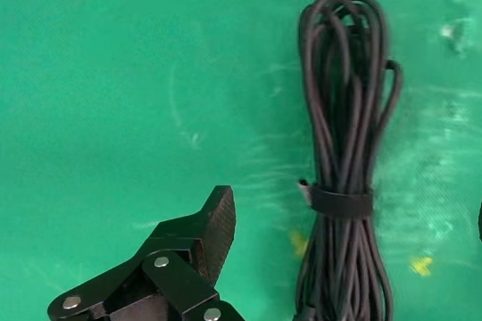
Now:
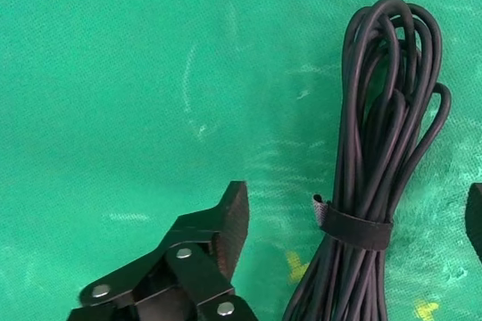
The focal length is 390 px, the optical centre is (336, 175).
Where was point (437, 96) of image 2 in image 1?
[391, 72]
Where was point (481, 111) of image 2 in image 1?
[438, 76]
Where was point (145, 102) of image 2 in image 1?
[141, 123]
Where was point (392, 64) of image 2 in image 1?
[343, 52]
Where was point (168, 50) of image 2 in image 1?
[150, 73]
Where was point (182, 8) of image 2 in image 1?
[155, 33]
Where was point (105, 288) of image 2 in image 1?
on the gripper
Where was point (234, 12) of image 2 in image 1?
[200, 29]
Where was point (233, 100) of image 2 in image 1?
[215, 107]
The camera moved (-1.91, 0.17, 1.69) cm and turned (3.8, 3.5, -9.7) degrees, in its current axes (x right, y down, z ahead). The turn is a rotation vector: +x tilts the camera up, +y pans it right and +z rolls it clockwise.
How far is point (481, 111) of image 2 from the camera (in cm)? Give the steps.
Match in image 1: (438, 76)
Lens distortion: small
Corrected for the turn = (438, 76) rotated by (-3.8, -3.5, 9.7) degrees = (424, 120)
Parallax in x = 424 − 481 = -57 px
Pixels from centre = 424 − 336 = 88 px
Depth = (focal length × move right − pixels from centre × move ahead) / parallax = (390 × (-1.91) − 88 × 1.69) / (-57) = (-744.9 − 148.72) / (-57) = -893.62 / (-57) = 15.7 cm
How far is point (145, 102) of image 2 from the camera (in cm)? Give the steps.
Match in image 1: (141, 123)
Lens distortion: small
Corrected for the turn = (141, 123) rotated by (-3.8, -3.5, 9.7) degrees = (122, 113)
Parallax in x = 122 − 145 = -23 px
Pixels from centre = 122 − 336 = -214 px
Depth = (focal length × move right − pixels from centre × move ahead) / parallax = (390 × (-1.91) − (-214) × 1.69) / (-23) = (-744.9 − (-361.66)) / (-23) = -383.24 / (-23) = 16.7 cm
